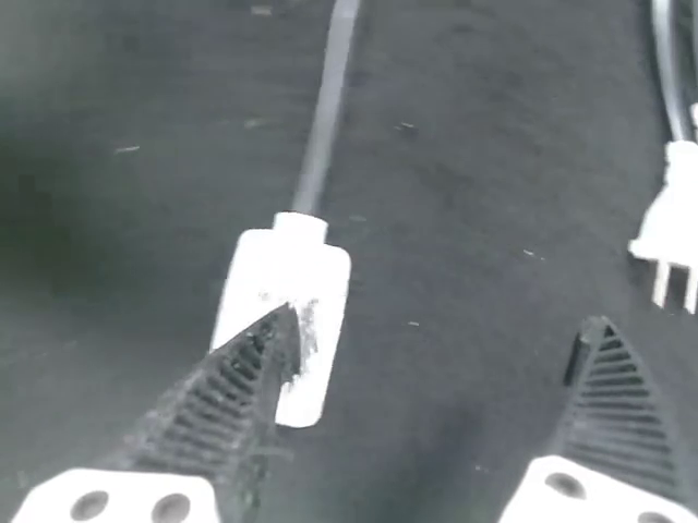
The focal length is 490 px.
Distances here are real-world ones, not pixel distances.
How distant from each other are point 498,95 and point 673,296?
0.091 m

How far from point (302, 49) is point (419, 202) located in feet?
0.189

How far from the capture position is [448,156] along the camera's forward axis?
156mm

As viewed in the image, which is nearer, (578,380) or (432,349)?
(578,380)

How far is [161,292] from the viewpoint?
5.65 inches

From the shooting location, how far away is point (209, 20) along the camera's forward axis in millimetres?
144

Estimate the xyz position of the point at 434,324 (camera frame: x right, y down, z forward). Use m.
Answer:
(0.029, 0.022, 0.156)

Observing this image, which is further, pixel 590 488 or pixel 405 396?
pixel 405 396

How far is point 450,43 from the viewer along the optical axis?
155 mm

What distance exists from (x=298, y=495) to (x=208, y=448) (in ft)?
0.249

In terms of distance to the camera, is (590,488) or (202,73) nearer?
(590,488)

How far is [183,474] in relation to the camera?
8.0 cm

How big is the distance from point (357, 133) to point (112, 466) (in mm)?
109

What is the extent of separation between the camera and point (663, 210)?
161 millimetres

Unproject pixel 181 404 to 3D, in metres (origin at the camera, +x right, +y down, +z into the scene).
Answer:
(-0.030, 0.028, 0.092)

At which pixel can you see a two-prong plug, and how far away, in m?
[668,229], 0.157 m

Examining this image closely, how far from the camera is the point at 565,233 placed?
162 millimetres

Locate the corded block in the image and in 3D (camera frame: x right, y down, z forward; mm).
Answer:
(286,267), at (-17, 4, 146)

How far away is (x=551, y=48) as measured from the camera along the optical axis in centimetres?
16.0
